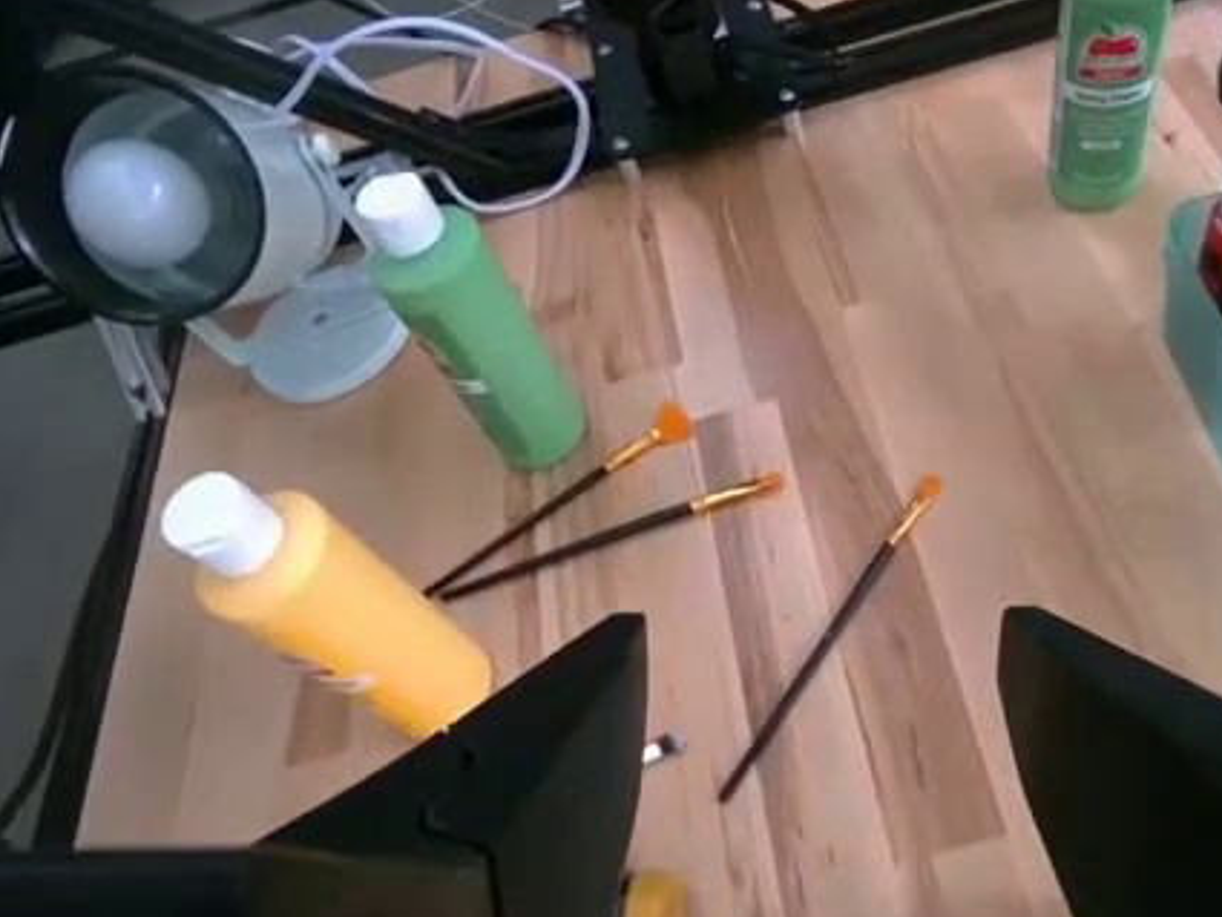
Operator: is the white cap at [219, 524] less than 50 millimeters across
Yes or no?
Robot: Yes.
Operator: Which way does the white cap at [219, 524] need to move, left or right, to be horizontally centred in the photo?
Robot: right
